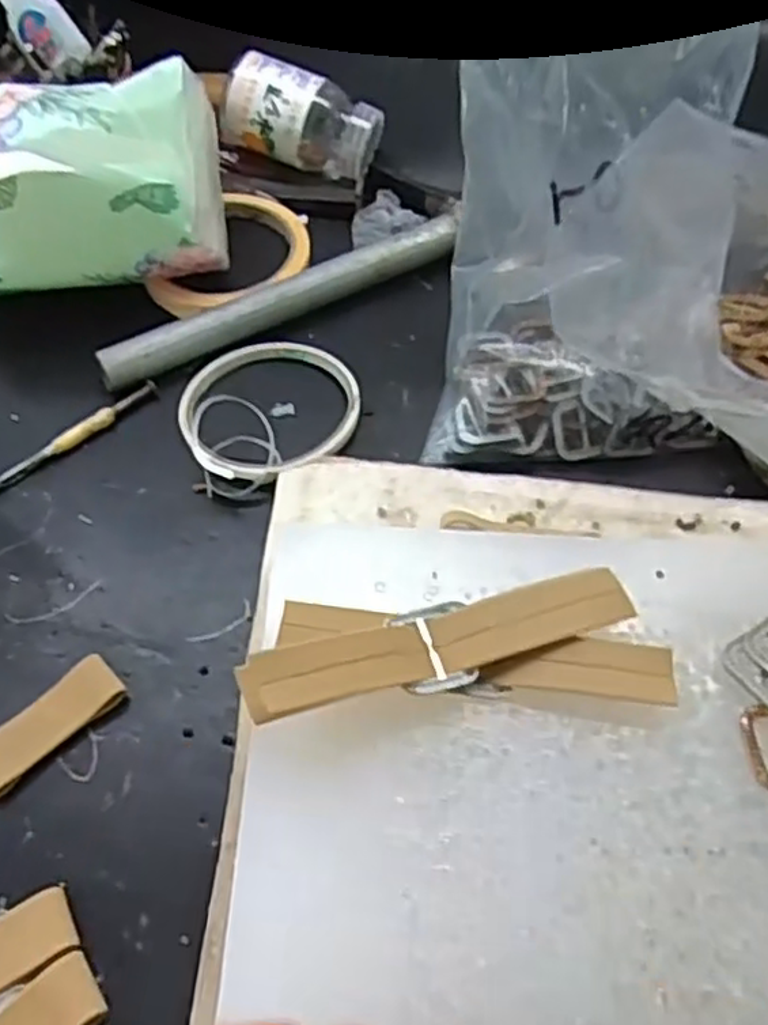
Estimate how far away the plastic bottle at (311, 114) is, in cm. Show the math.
Opposite edges: (223, 88), (378, 147)
Physical size ≈ 9.5 cm
Apparent size = √((378 − 223)² + (147 − 88)²) = 166 px
Focal length ≈ 850 px
Depth = focal length × physical size ÷ apparent size = 850 × 9.5 ÷ 166 = 48.6 cm
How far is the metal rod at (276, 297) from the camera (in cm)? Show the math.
Opposite edges: (102, 374), (458, 231)
Physical size ≈ 19.8 cm
Apparent size = √((458 − 102)² + (374 − 231)²) = 384 px
Depth = focal length × physical size ÷ apparent size = 850 × 19.8 ÷ 384 = 43.8 cm
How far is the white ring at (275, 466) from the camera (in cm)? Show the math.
Opposite edges: (177, 413), (361, 413)
Physical size ≈ 8.7 cm
Apparent size = 361 − 177 = 184 px
Depth = focal length × physical size ÷ apparent size = 850 × 8.7 ÷ 184 = 40.2 cm
